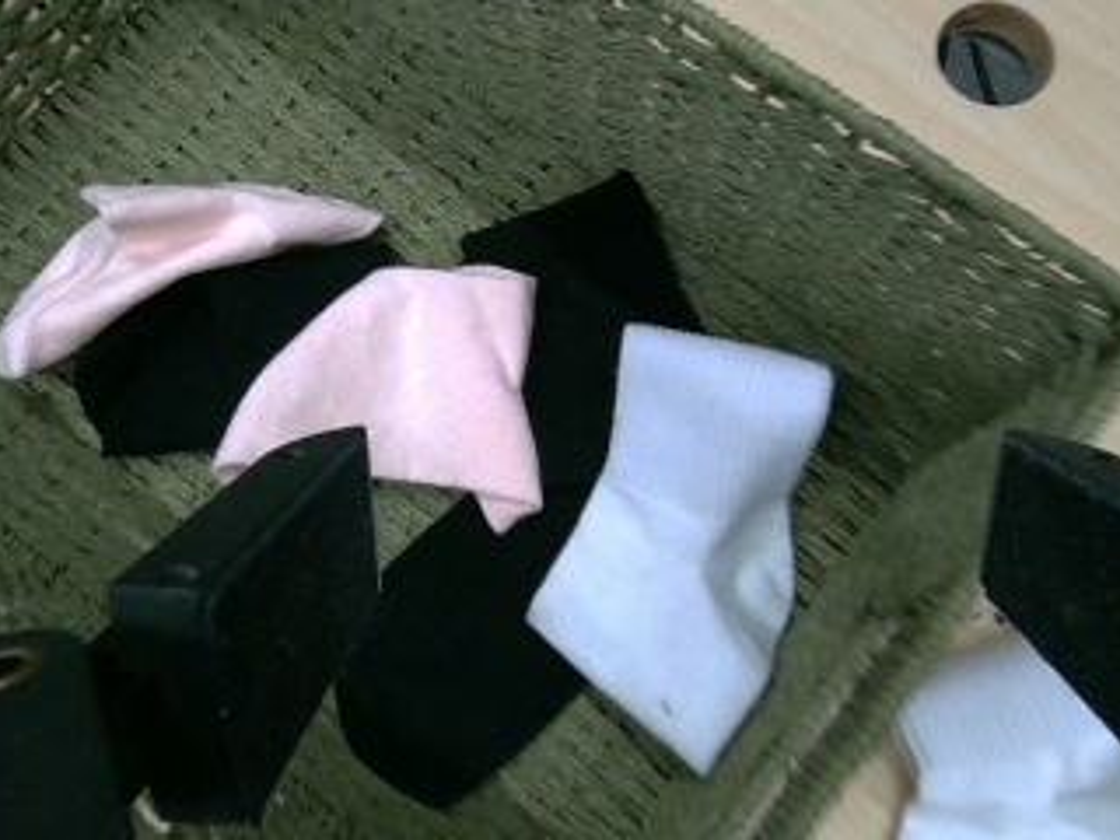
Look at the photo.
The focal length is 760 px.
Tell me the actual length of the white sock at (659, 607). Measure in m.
about 0.124 m

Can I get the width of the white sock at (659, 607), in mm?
about 78 mm

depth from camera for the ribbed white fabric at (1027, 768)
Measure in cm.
about 26.6 cm

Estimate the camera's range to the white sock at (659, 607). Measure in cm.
about 24.9 cm

